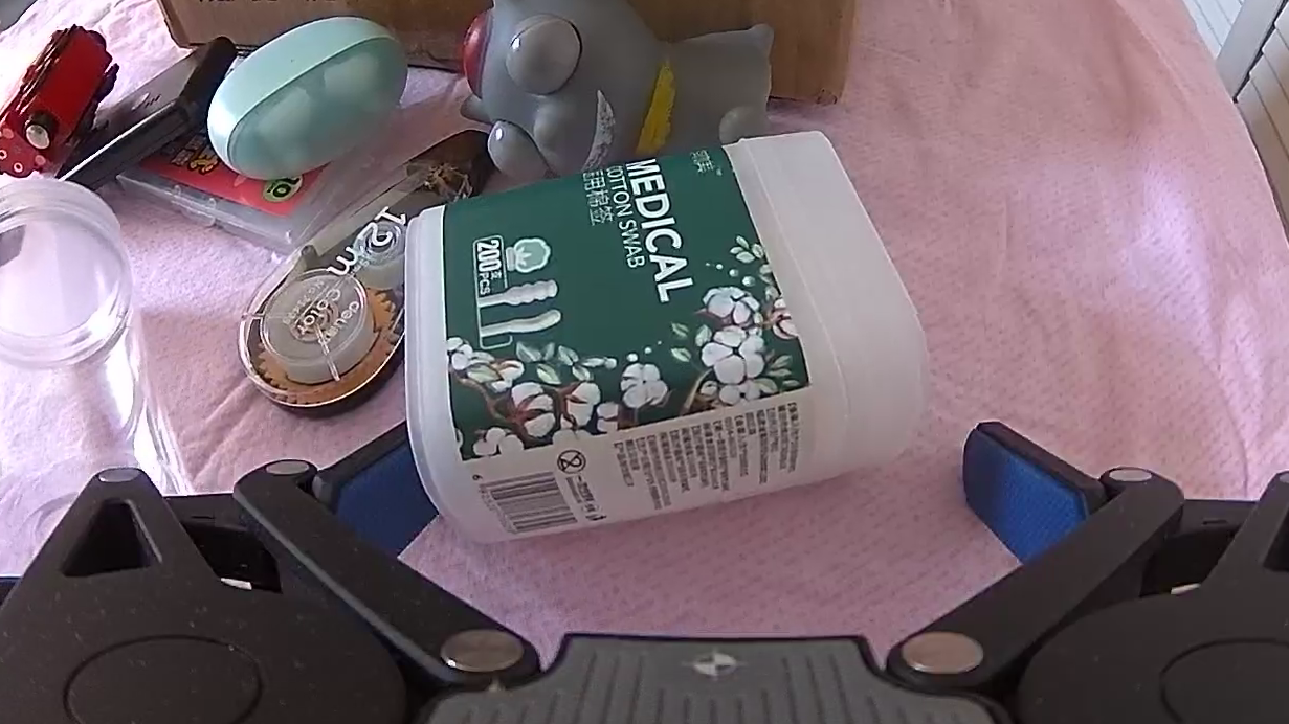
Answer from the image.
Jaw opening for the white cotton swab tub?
3.2 in
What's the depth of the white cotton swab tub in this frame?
4.8 in
